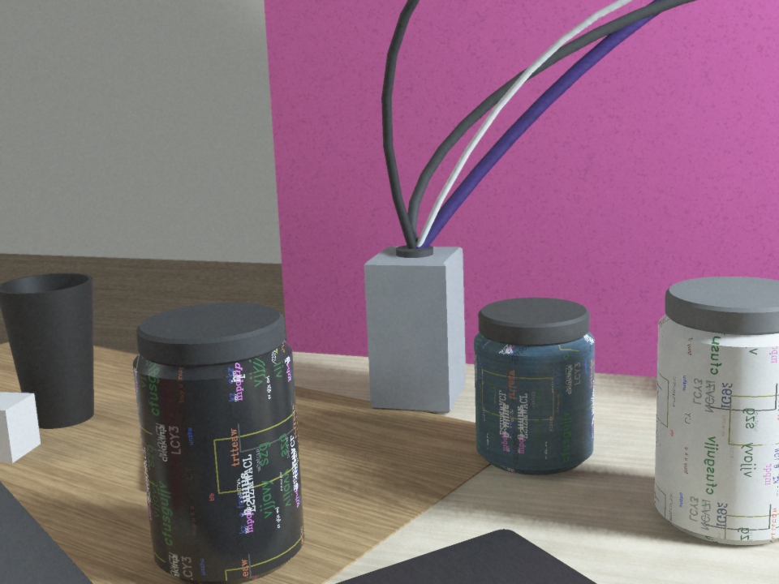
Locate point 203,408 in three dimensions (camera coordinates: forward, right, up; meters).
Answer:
(0.511, -0.095, -0.060)

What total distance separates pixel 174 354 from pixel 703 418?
0.29 metres

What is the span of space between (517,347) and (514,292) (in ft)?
1.73

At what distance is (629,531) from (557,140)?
60.8cm

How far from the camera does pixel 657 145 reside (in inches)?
42.18

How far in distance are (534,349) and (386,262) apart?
0.555 ft

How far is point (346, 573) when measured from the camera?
1.806 feet

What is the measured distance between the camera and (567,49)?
2.548ft

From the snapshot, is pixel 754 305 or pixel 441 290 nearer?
pixel 754 305

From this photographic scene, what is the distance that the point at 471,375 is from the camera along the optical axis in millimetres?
874

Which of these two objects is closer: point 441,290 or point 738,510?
point 738,510

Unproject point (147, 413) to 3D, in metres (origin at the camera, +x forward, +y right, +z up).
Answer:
(0.526, -0.128, -0.064)

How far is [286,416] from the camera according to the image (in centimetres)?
54.0

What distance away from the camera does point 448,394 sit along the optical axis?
2.551 ft

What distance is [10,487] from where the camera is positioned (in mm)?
678

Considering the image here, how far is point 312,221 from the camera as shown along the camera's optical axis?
4.046 feet
